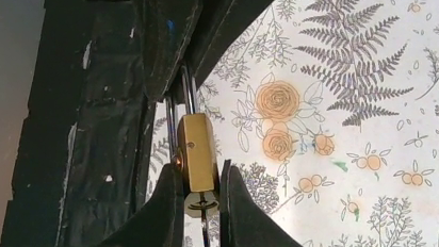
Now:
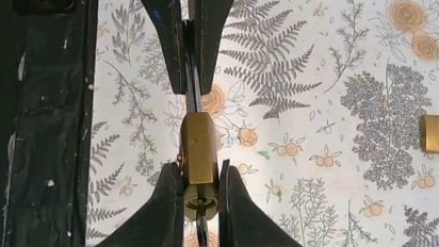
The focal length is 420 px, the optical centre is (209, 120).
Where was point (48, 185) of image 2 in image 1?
[106, 181]
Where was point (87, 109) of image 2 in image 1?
[151, 102]
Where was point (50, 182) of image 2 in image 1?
[108, 177]
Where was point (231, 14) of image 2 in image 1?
[312, 7]
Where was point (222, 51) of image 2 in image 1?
[299, 47]
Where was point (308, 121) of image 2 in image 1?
[395, 132]
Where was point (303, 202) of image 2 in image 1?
[384, 224]
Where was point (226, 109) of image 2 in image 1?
[301, 111]
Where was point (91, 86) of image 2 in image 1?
hidden
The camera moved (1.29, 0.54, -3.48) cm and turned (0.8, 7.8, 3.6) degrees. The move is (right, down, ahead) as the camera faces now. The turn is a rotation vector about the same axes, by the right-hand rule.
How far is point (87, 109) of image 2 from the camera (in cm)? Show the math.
In image 1: (151, 102)
Lens distortion: small
With the camera's turn undone = (151, 102) rotated by (-0.8, -7.8, -3.6) degrees = (90, 113)
Parallax in y = 113 − 109 = 4 px, too small to triangulate
Depth by eye ≈ 42.5 cm
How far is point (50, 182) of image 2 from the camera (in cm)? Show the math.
In image 1: (108, 177)
Lens distortion: small
With the camera's turn undone = (108, 177) rotated by (-0.8, -7.8, -3.6) degrees = (49, 194)
Parallax in y = 194 − 182 = 12 px
Pixels from centre = 194 − 120 = 74 px
Depth = (focal length × move down − pixels from centre × move ahead) / parallax = (420 × 0.54 − 74 × (-3.48)) / 12 = (226.8 − (-257.52)) / 12 = 484.32 / 12 = 40.4 cm
